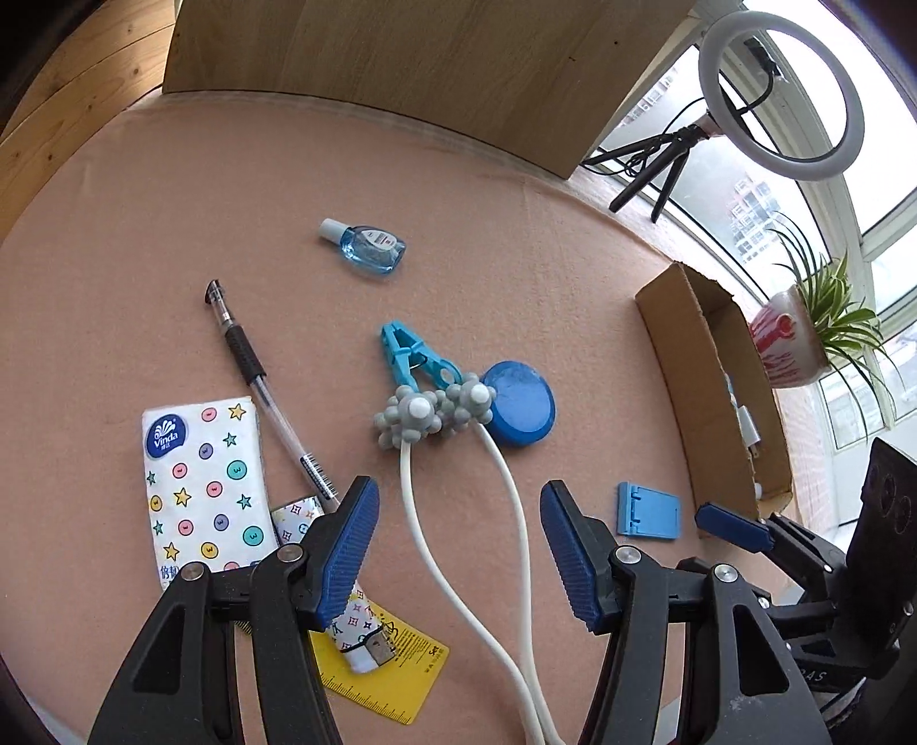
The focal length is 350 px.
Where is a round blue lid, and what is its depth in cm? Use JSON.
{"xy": [519, 410], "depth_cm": 19.1}
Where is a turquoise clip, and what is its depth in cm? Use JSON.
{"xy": [413, 359], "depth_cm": 17.9}
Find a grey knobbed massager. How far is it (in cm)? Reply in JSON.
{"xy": [430, 416], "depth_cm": 13.6}
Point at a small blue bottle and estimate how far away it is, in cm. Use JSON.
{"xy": [367, 250], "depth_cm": 18.9}
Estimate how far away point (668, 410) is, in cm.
27.8
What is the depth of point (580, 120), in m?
0.311
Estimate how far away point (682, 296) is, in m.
0.266
